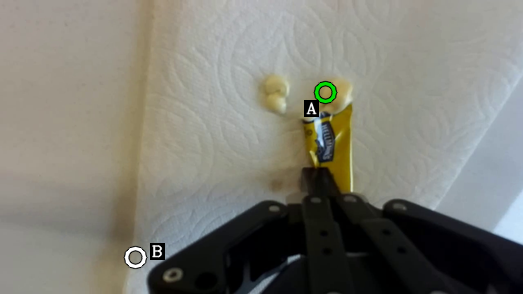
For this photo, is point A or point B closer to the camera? point A
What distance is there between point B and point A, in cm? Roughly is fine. 14cm
